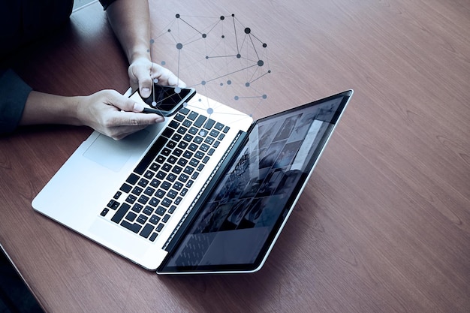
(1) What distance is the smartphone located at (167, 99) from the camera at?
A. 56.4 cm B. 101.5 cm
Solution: B. 101.5 cm
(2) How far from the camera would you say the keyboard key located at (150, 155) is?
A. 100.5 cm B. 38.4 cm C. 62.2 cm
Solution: A. 100.5 cm
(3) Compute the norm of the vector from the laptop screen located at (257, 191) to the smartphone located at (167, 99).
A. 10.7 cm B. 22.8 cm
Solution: B. 22.8 cm
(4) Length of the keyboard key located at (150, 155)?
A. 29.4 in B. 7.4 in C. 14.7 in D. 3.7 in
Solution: D. 3.7 in
